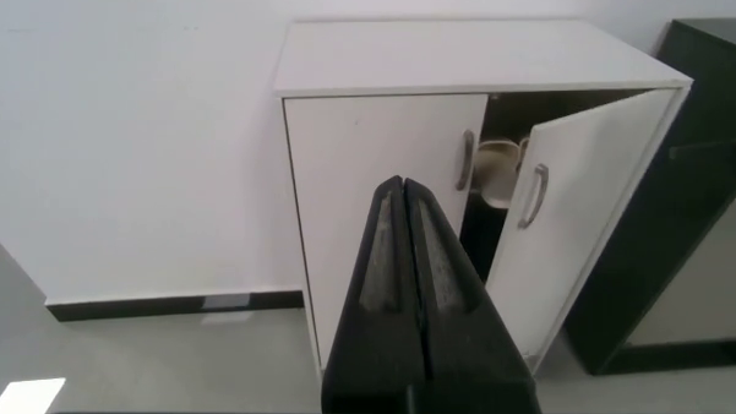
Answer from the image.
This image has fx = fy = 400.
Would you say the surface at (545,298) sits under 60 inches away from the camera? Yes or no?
yes
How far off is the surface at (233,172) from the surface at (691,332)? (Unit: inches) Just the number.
37.7
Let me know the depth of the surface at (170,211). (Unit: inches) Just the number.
31.4
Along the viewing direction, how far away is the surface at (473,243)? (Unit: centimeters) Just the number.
71.9
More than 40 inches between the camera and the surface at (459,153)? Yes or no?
no
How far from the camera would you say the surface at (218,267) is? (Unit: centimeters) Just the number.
91.6
